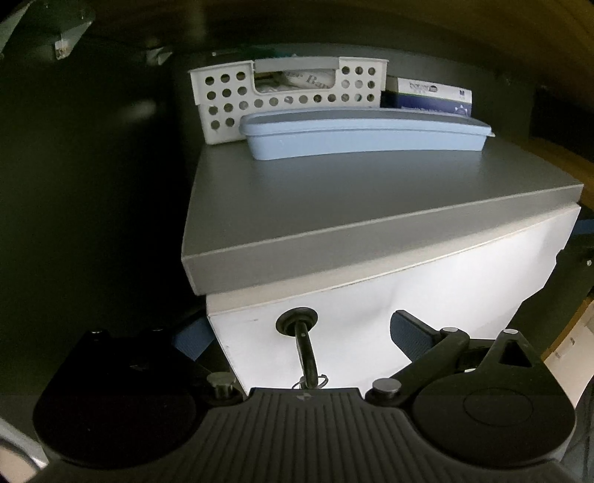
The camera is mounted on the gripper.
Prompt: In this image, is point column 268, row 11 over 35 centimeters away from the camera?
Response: No.

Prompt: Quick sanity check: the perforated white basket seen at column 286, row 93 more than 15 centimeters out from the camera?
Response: Yes.

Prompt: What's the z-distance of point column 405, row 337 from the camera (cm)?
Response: 11.9 centimeters.

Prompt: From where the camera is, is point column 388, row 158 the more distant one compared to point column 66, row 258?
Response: Yes.

